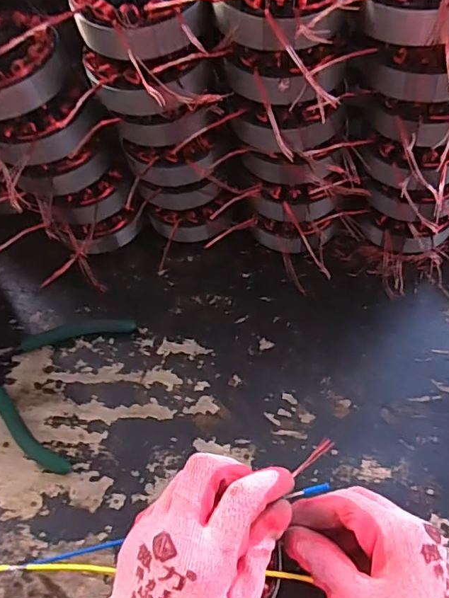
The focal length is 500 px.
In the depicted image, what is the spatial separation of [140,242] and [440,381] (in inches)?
11.71

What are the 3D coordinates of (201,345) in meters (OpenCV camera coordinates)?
(-0.019, 0.039, 0.427)

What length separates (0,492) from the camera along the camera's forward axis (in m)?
0.38

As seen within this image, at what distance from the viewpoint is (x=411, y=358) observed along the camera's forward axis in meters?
0.40

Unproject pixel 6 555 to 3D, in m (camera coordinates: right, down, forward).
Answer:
(-0.150, 0.177, 0.349)

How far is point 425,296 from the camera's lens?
1.412ft

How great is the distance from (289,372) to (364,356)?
0.06m

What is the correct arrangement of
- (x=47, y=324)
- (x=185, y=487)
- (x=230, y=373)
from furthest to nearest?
(x=47, y=324)
(x=230, y=373)
(x=185, y=487)

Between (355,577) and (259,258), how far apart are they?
277 millimetres

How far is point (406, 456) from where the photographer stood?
36.3cm

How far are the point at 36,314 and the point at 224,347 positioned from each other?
6.96 inches

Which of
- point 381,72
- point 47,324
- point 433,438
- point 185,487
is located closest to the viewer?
point 185,487

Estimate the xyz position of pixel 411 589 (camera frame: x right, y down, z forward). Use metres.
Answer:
(0.094, 0.146, 0.247)

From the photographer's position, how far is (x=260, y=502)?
0.26 metres

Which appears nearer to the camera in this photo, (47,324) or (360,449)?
(360,449)

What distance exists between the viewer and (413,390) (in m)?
0.39

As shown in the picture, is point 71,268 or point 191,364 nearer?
point 191,364

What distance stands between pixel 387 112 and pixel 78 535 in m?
0.37

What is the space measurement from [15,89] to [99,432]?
255mm

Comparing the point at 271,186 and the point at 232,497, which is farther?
the point at 271,186

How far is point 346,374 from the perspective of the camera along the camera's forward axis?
1.321 feet

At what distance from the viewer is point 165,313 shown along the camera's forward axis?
44.6 cm

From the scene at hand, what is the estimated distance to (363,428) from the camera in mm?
377
